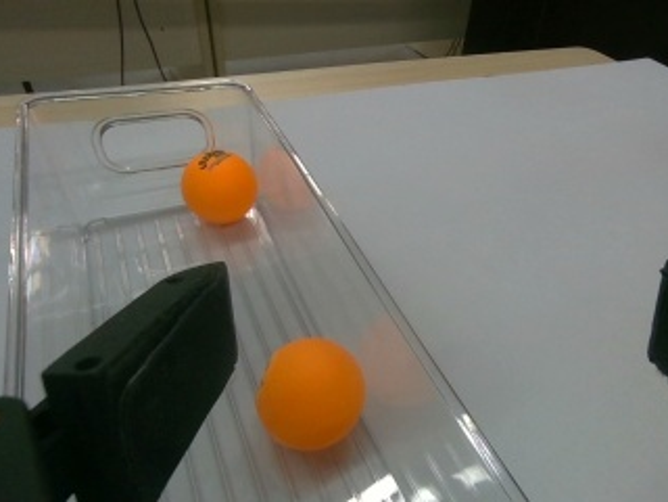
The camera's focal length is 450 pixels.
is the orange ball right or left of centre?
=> Left.
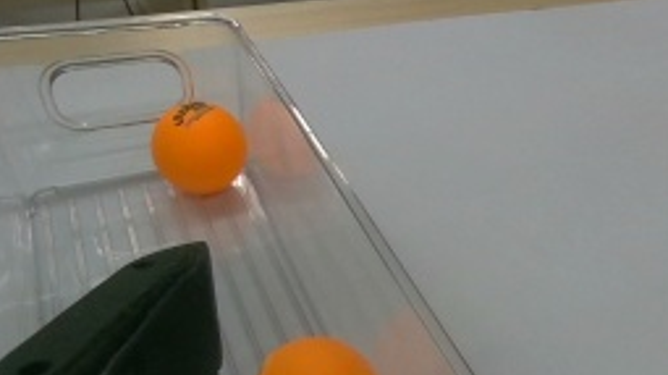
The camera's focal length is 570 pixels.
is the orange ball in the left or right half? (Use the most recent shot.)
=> Left.
